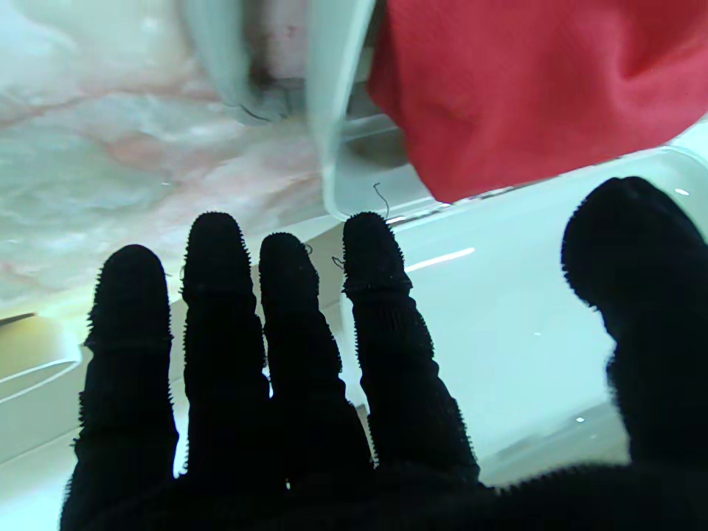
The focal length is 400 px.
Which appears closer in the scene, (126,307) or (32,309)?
(126,307)

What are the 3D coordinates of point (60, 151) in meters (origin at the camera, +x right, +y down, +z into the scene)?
(-0.142, -0.055, 0.179)

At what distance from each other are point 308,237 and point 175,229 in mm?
133

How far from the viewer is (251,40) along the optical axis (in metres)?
0.168

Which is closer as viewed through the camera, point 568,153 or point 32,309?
point 568,153

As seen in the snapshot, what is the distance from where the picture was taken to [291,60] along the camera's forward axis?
18.7cm

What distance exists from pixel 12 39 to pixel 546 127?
197mm

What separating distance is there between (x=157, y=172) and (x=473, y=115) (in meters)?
0.171

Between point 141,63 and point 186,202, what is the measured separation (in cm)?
11.6

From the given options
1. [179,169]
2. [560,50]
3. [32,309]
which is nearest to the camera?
[560,50]

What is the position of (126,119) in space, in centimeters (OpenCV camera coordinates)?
(-10.7, -6.9, 17.8)

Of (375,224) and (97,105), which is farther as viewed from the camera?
(97,105)

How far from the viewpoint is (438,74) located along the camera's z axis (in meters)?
0.131

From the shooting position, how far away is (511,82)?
142mm

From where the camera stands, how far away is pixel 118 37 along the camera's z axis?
0.142m

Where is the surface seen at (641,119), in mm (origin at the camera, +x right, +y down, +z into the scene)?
(113, -58, 171)

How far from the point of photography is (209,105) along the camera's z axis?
0.191 meters

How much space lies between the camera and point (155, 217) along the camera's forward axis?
0.260m

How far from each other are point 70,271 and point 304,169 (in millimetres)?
193

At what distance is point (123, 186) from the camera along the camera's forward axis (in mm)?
221

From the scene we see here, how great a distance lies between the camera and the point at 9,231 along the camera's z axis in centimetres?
21.5

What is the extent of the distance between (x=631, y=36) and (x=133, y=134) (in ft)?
0.673

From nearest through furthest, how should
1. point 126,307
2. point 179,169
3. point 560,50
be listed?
1. point 126,307
2. point 560,50
3. point 179,169
